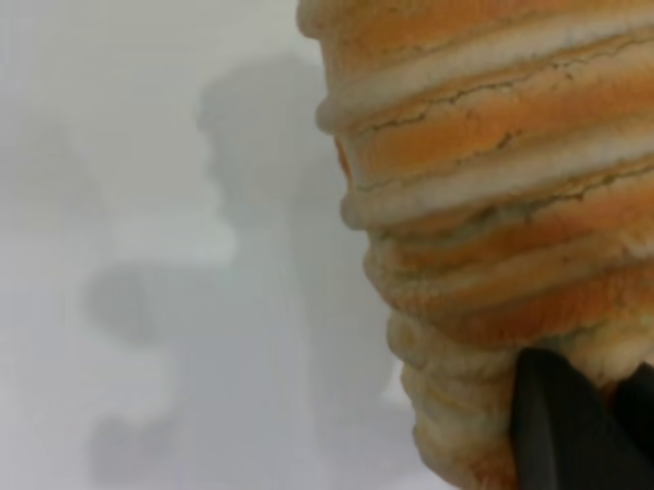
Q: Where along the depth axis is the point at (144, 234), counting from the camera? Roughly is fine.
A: About 26 cm from the camera.
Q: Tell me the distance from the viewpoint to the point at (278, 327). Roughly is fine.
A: I'd estimate 27 cm.
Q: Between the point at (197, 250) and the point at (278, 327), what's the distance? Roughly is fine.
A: That's roughly 5 cm.
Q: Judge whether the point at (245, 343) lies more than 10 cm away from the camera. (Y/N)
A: Y
